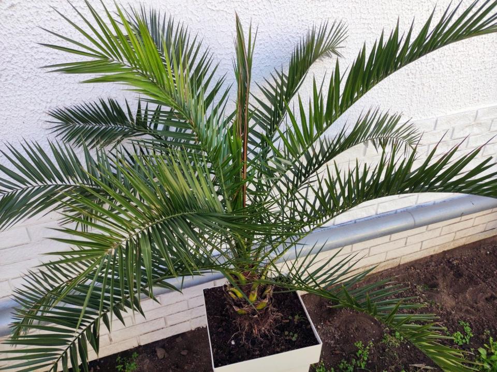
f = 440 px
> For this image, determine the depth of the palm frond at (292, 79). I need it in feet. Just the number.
5.2
